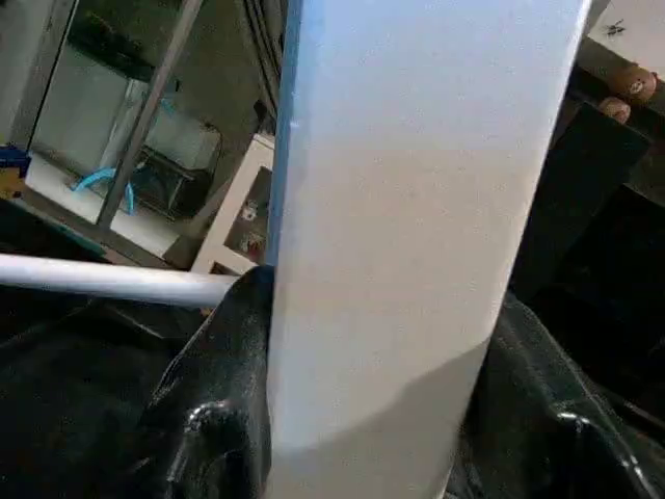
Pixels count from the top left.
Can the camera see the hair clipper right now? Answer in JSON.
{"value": false}
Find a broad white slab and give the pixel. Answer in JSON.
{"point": [416, 207]}
